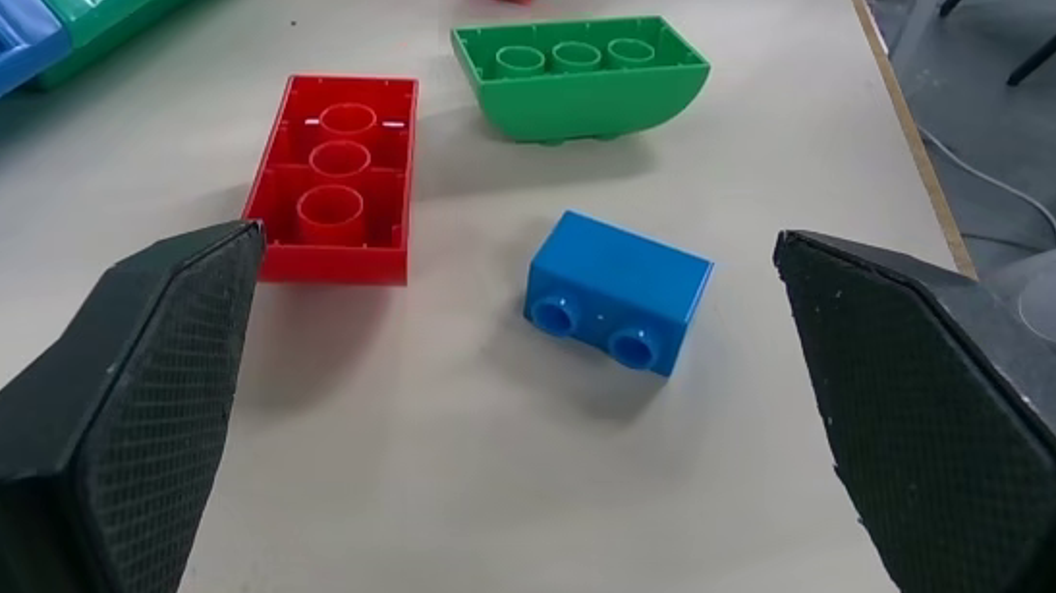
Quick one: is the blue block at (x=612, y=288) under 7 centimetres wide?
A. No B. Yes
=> B
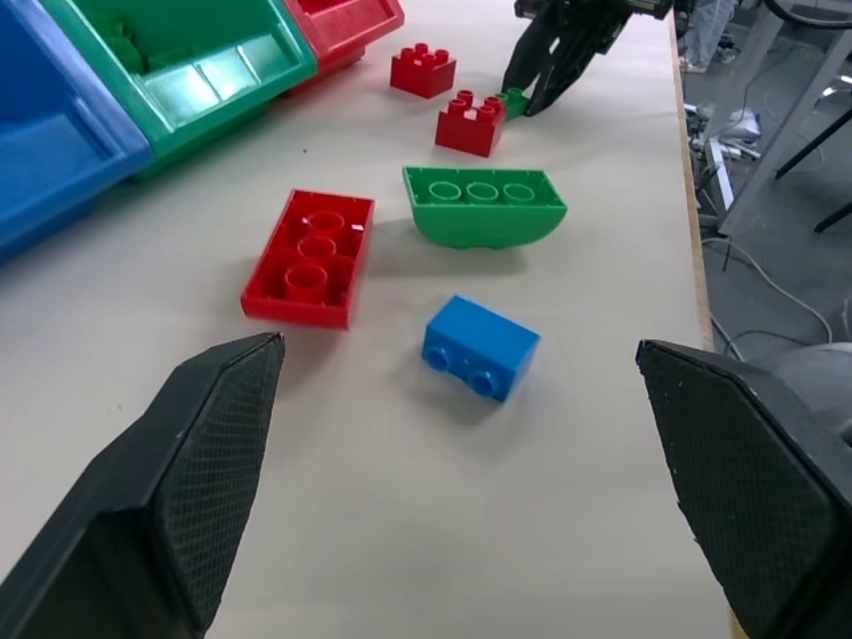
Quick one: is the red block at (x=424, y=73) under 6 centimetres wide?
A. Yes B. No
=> A
